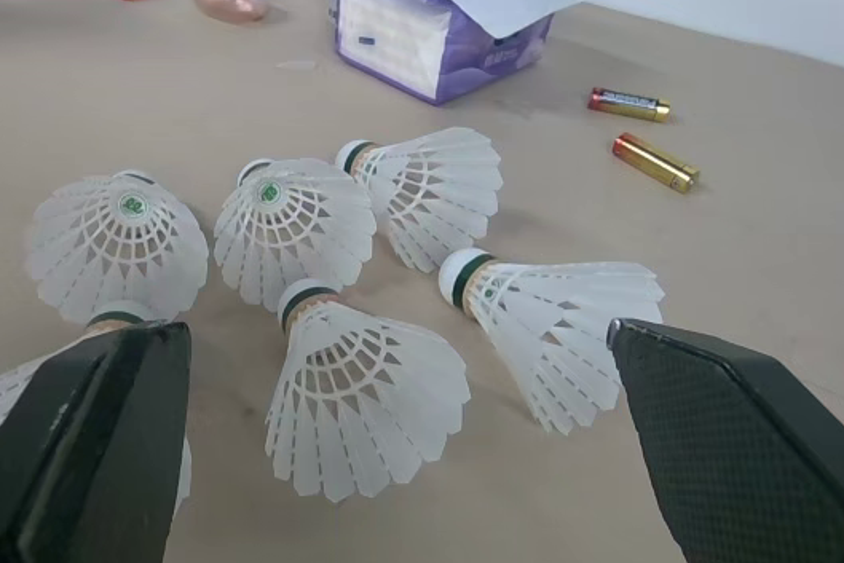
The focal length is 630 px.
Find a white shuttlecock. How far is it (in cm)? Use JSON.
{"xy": [297, 222], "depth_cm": 24.0}
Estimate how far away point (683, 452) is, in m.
0.08
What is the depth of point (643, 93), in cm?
41.6
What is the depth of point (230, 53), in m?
0.42
